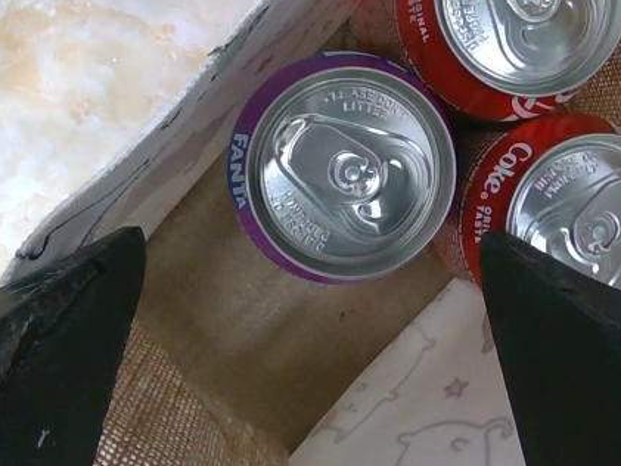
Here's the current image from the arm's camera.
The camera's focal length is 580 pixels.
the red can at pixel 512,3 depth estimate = 0.15 m
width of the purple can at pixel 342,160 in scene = 0.06 m
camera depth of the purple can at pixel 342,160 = 0.15 m
